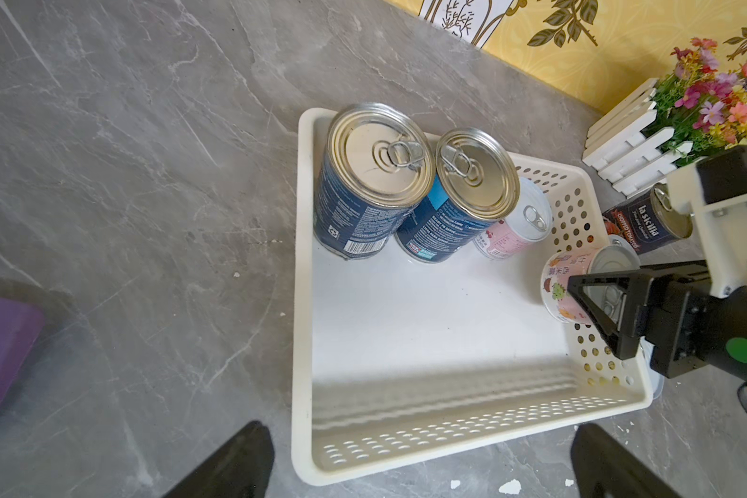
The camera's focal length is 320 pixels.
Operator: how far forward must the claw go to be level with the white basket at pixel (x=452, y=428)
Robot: 11.4 centimeters
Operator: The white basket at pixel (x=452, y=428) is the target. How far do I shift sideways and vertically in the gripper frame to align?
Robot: right 3.0 centimeters; down 14.7 centimeters
